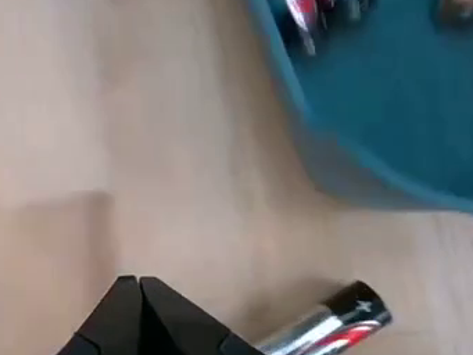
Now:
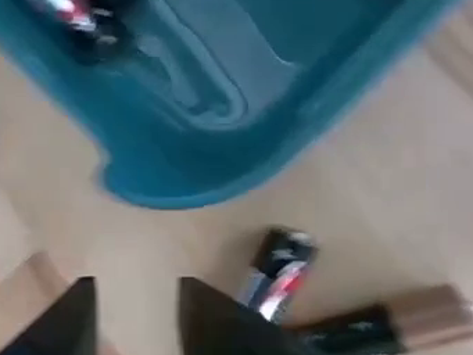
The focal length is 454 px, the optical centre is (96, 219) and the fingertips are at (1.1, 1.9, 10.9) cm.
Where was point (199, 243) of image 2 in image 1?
[271, 266]
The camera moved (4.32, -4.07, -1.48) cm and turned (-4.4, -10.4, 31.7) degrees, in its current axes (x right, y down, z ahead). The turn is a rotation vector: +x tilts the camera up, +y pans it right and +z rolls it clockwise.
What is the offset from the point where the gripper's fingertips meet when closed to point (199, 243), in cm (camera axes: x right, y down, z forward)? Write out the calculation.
Match in image 1: (271, 266)
Lens distortion: small
With the camera's turn undone = (271, 266) rotated by (4.4, 10.4, -31.7) degrees = (359, 103)
Parallax in x = 359 − 199 = 160 px
Pixels from centre = 359 − 96 = 263 px
Depth = (focal length × move right − pixels from centre × move ahead) ÷ parallax = (454 × 4.32 − 263 × (-1.48)) ÷ 160 = (1961.28 − (-389.24)) ÷ 160 = 2350.52 ÷ 160 = 14.7 cm
Right of the camera = (x − centre x) × depth ÷ focal length = (199 − 96) × 14.7 ÷ 454 = 3.3 cm
Down from the camera = (y − centre y) × depth ÷ focal length = (243 − 219) × 14.7 ÷ 454 = 0.8 cm
From the fingertips = (right, down, depth) − fingertips = (3.3, 0.8, 14.7) − (1.1, 1.9, 10.9) = (2.2, -1.1, 3.8) cm
Between the fingers? no
